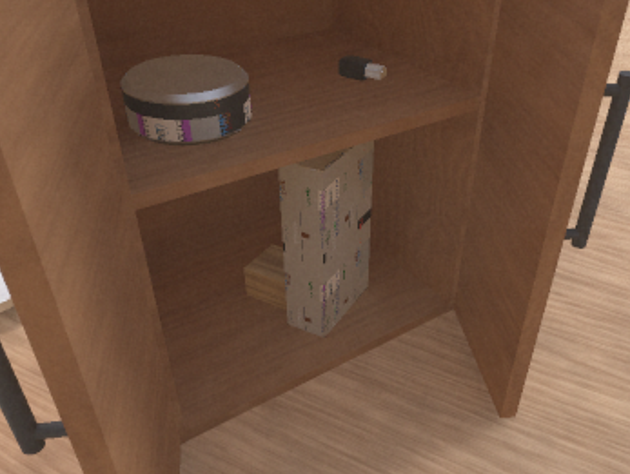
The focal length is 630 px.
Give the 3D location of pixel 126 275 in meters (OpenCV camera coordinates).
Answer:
(-0.105, 0.022, 0.364)

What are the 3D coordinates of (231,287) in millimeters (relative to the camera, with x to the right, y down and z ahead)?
(-85, 54, 658)

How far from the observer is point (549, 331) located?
606 millimetres

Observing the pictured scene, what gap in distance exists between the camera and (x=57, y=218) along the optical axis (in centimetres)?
24.9

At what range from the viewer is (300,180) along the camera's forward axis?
20.10 inches

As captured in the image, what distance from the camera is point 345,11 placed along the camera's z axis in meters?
0.632

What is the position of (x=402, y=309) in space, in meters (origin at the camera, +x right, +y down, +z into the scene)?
(0.088, 0.073, 0.623)

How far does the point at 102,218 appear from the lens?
1.061ft

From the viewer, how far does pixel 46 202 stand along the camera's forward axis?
239 mm

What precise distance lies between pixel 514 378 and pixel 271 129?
0.880ft

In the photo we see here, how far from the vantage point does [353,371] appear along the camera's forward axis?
1.862 ft

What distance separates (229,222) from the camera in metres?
0.701

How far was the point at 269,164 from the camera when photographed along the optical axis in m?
0.428
